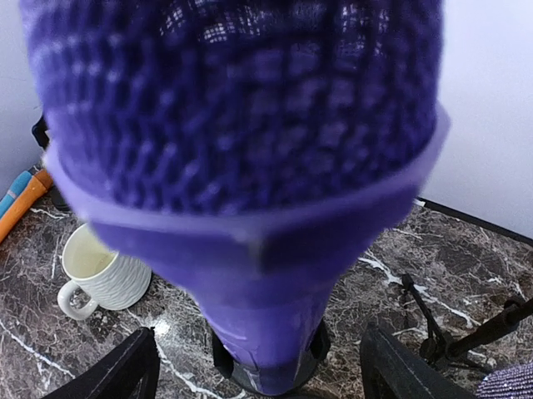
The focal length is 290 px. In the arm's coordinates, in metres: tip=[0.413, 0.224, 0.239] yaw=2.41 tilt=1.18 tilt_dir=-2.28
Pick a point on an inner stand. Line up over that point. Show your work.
Inner stand: pixel (443, 352)
Spot straight below the gripper: (272, 389)
Gap right in the image ≈ 0.170 m
Gap up in the image ≈ 0.007 m
Image right, in the arm's axes = (cos(yaw), sin(yaw)) = (cos(2.41), sin(2.41)) = (-0.744, 0.668)
Image up, in the arm's axes = (-sin(yaw), cos(yaw)) = (-0.668, -0.744)
Move = gap right * image right + gap up * image up = 0.170 * (-0.744, 0.668) + 0.007 * (-0.668, -0.744) = (-0.131, 0.108) m
Goal = tip + move = (0.413, 0.224) + (-0.131, 0.108) = (0.282, 0.332) m
Distance to move = sqrt((-0.131)^2 + 0.108^2) = 0.170 m
Lined up before the move (within 0.02 m)? 0.170 >= 0.02, so no
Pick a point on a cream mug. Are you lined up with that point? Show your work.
Cream mug: pixel (115, 278)
Spot straight below the gripper: (272, 389)
Gap right in the image ≈ -0.178 m
Gap up in the image ≈ 0.105 m
Image right, in the arm's axes = (cos(yaw), sin(yaw)) = (cos(2.41), sin(2.41)) = (-0.744, 0.668)
Image up, in the arm's axes = (-sin(yaw), cos(yaw)) = (-0.668, -0.744)
Move = gap right * image right + gap up * image up = -0.178 * (-0.744, 0.668) + 0.105 * (-0.668, -0.744) = (0.062, -0.197) m
Goal = tip + move = (0.413, 0.224) + (0.062, -0.197) = (0.475, 0.027) m
Distance to move = sqrt(0.062^2 + (-0.197)^2) = 0.207 m
Lined up (within 0.02 m)? 0.207 >= 0.02, so no
